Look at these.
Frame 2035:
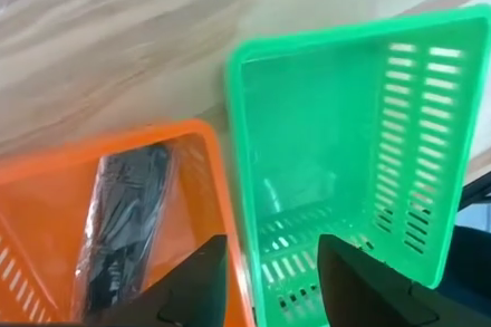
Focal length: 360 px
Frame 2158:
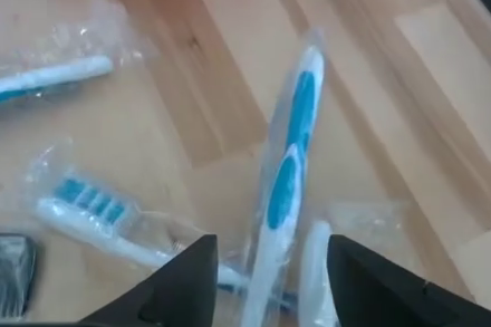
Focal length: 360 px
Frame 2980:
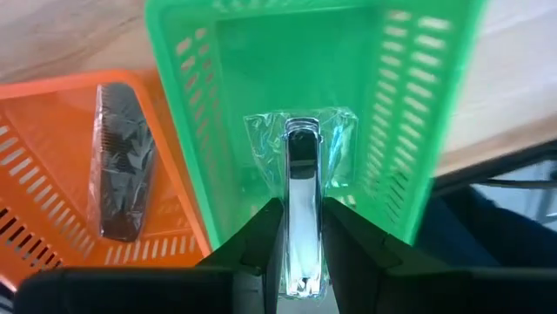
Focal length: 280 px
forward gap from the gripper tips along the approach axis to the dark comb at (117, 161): 7 centimetres
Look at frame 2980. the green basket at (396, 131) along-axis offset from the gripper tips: 5 centimetres
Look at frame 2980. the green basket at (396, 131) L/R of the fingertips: Right
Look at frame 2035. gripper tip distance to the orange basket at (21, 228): 14 centimetres
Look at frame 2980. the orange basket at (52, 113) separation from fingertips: 15 centimetres
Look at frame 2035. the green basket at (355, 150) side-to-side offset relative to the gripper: Right 6 centimetres
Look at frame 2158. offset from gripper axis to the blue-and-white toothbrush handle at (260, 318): Left 1 centimetre, then down 3 centimetres
